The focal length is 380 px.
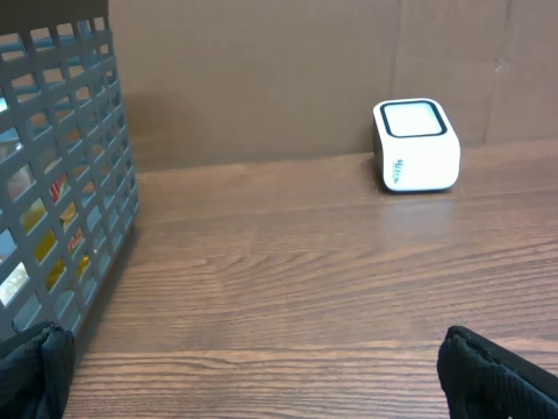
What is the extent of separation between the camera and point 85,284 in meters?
0.283

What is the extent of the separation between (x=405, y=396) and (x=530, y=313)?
0.443 ft

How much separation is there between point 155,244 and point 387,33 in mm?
428

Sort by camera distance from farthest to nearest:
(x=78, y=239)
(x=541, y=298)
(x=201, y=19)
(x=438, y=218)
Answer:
(x=201, y=19)
(x=438, y=218)
(x=541, y=298)
(x=78, y=239)

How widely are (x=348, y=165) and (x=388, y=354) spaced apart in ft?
1.122

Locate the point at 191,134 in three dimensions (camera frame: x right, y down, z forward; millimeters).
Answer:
(-146, -124, 614)

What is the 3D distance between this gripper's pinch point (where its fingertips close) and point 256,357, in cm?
21.3

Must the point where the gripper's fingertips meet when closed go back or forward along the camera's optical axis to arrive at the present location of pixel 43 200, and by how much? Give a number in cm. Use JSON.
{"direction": "forward", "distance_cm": 12.9}

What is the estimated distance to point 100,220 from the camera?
31.2cm

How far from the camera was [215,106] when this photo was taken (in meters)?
0.593

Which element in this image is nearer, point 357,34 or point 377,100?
point 357,34

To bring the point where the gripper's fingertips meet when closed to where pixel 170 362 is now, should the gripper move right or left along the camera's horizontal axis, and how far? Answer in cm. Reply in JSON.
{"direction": "left", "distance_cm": 7.8}

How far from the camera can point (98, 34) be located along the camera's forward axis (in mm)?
318

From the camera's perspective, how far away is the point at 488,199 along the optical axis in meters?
0.470

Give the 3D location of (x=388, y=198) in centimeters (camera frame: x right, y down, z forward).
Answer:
(13.7, -1.4, 48.9)

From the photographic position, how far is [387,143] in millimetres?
478

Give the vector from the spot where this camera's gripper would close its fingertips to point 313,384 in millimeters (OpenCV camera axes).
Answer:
(32, 90, 175)

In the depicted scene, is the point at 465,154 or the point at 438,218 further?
the point at 465,154

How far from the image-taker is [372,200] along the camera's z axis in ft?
1.604

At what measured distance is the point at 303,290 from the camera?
1.160 ft

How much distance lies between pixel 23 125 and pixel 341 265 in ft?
0.955

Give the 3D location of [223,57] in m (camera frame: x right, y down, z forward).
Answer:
(-0.083, -0.226, 0.557)

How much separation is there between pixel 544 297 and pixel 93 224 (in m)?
0.380

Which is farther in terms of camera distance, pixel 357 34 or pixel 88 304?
pixel 357 34

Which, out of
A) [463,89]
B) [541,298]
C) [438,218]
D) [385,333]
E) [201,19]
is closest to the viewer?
[385,333]

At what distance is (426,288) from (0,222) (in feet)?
1.070

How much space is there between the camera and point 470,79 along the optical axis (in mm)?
572
